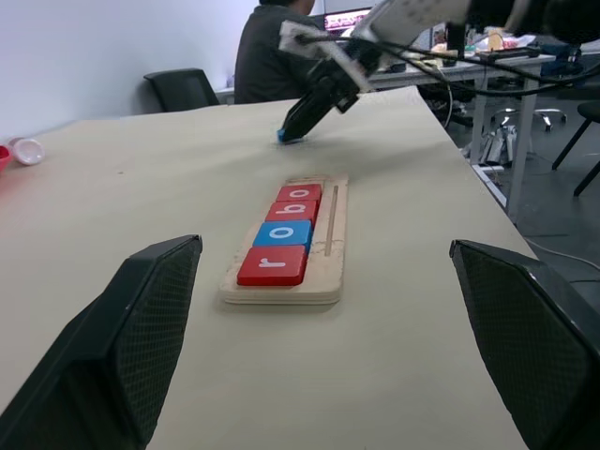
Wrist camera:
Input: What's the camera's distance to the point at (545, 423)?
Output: ~0.063 m.
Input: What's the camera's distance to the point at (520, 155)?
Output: ~1.341 m.
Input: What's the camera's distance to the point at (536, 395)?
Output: ~0.065 m.
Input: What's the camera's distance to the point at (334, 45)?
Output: ~0.346 m.
